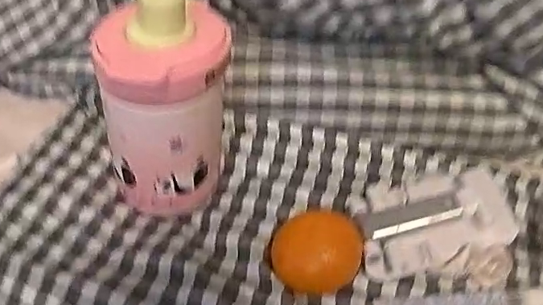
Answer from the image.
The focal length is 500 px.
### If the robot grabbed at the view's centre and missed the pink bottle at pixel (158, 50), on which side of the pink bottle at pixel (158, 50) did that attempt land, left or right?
right

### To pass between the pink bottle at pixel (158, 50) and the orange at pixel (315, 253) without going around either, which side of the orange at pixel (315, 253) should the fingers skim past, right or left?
left

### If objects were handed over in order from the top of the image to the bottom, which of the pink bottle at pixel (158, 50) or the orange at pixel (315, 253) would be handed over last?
the orange

